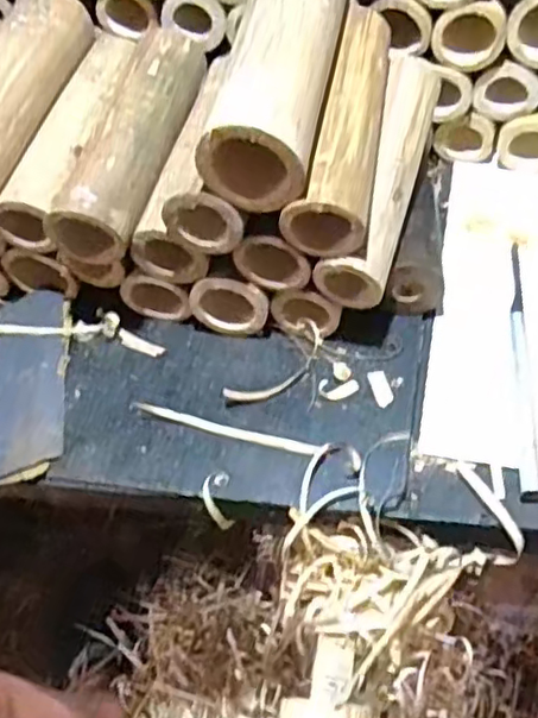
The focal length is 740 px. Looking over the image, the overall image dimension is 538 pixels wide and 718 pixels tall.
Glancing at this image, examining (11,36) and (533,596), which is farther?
(533,596)

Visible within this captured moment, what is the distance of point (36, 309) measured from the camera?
54.5cm

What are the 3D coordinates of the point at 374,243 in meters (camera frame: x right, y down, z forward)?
(0.063, -0.069, 0.435)

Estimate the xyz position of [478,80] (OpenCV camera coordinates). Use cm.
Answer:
(15.4, -20.6, 53.4)

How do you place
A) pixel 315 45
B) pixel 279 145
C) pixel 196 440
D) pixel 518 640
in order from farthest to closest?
pixel 518 640 → pixel 196 440 → pixel 315 45 → pixel 279 145

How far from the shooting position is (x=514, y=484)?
423 mm

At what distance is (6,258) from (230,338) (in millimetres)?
162

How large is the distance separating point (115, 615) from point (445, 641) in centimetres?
43.5

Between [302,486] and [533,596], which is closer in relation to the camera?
[302,486]

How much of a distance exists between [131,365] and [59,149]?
151mm

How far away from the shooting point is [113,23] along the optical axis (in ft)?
1.83

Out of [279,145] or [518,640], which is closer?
[279,145]

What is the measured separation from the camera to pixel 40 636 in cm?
104.6

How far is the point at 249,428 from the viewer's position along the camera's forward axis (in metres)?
0.47

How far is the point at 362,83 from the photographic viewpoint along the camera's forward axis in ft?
1.47

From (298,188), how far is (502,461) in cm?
19.9

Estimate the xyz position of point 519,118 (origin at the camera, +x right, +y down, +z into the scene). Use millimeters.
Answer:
(191, -183, 551)

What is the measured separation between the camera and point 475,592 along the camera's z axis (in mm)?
759

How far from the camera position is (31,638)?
1041 mm

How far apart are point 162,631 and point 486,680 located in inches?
14.55

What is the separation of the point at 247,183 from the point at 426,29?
0.655ft

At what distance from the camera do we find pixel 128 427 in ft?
1.56

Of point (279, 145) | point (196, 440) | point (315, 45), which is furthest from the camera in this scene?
point (196, 440)
